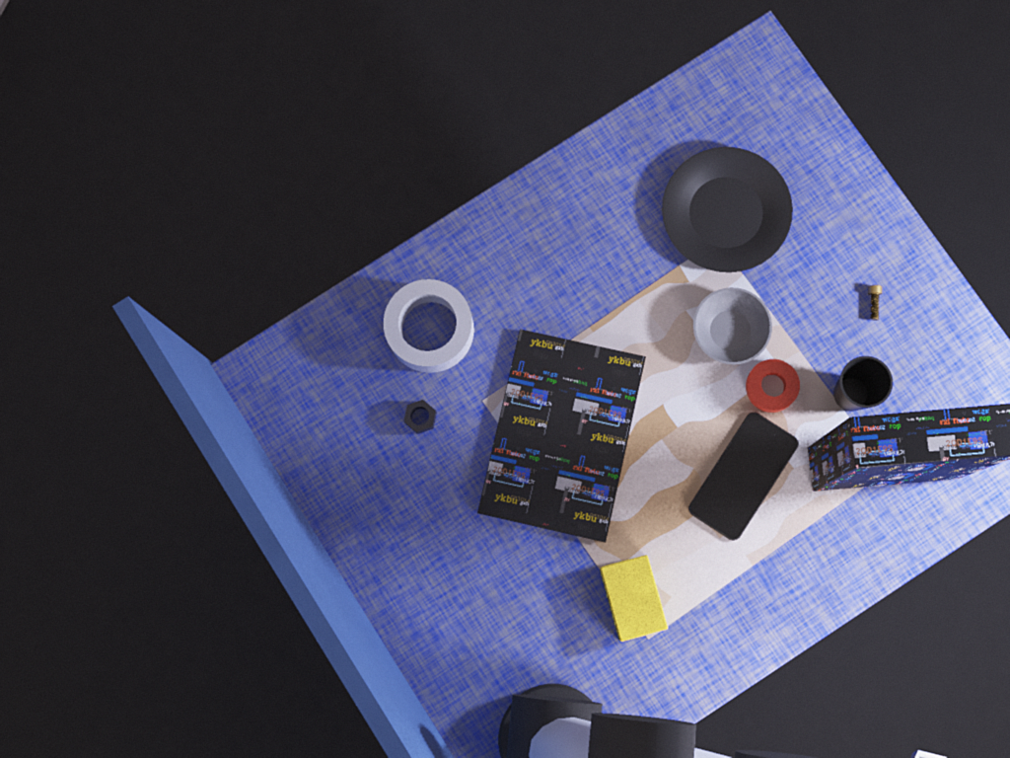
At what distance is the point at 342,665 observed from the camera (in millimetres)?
1544

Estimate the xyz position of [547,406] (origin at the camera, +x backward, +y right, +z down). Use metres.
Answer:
(-1.946, 0.056, 0.036)

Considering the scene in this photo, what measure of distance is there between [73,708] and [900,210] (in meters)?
1.643

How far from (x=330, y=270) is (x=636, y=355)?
935mm

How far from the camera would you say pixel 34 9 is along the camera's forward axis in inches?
111.60

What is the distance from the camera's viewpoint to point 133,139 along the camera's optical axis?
2784mm

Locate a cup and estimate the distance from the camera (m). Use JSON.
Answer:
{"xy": [863, 384], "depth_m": 1.943}

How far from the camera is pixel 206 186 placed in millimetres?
2764

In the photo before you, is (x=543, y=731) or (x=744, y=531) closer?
(x=543, y=731)

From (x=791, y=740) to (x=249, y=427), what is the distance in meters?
1.172

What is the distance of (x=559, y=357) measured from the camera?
195.6cm

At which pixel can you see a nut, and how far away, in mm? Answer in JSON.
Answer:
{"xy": [415, 407], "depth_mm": 1942}

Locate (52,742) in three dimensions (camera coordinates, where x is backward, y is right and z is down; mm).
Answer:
(-2603, -793, 638)

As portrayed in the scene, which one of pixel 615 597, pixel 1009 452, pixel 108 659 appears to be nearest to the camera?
pixel 1009 452

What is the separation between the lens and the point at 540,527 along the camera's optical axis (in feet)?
6.328

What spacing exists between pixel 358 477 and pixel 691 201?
57.7 centimetres

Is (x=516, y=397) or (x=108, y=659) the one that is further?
(x=108, y=659)

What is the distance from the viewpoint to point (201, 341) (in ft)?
8.907

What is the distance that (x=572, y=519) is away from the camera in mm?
1920
